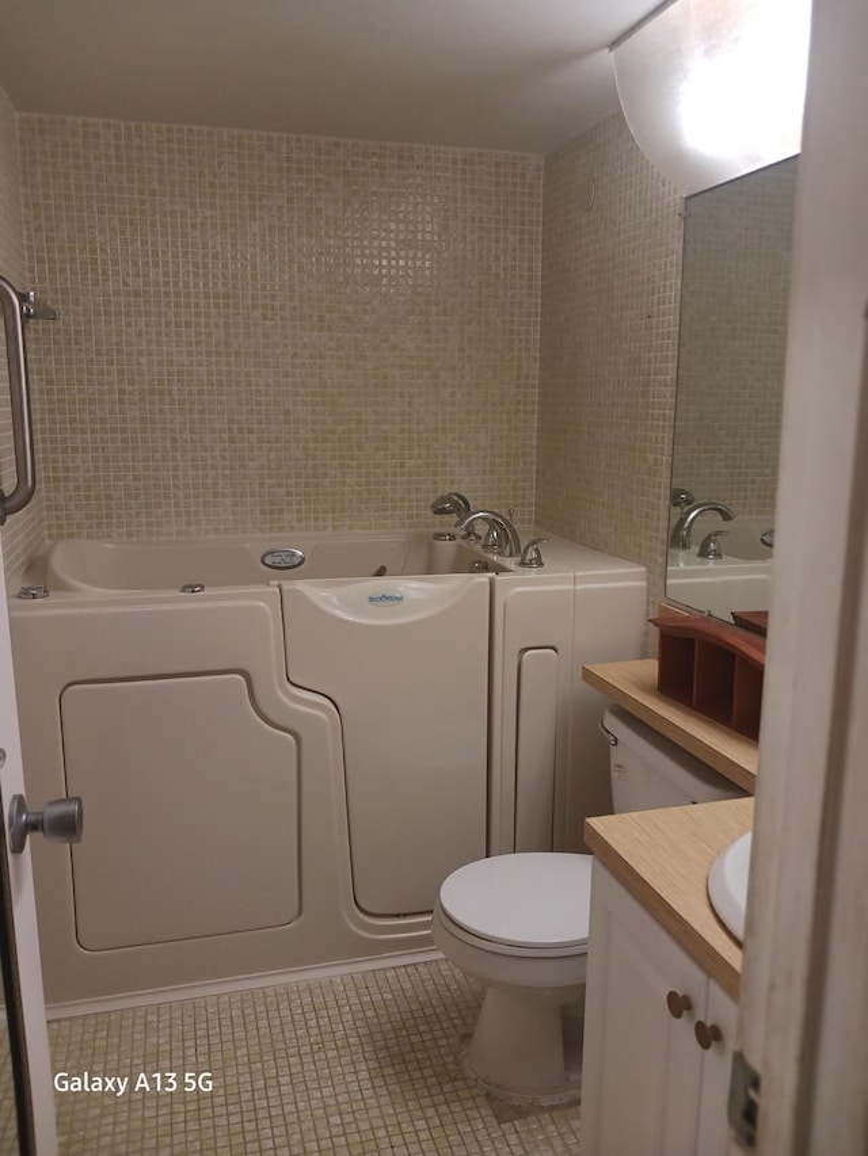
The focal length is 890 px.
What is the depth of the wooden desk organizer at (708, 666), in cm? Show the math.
Edges: (662, 607), (757, 740)
Actual span ≈ 32.5 cm
Span in the image = √((757 − 662)² + (740 − 607)²) = 163 px
Distance from the camera = focal length × actual span / span in the image = 890 × 32.5 / 163 = 177.5 cm
